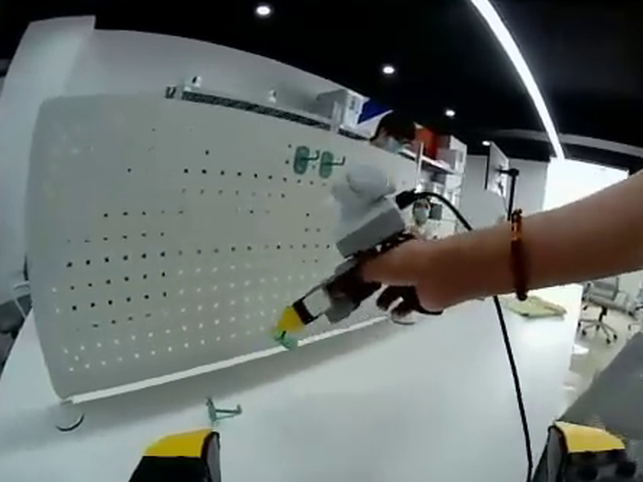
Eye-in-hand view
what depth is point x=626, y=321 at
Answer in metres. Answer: About 2.836 metres.
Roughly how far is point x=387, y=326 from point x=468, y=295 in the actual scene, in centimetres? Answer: About 44.6 centimetres, straight-line.
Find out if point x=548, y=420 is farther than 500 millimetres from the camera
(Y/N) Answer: N.
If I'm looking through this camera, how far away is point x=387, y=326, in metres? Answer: The camera is 0.639 metres from point x=387, y=326.
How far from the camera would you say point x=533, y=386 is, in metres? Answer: It's roughly 0.377 metres from the lens.
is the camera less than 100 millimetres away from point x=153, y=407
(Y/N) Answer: N.
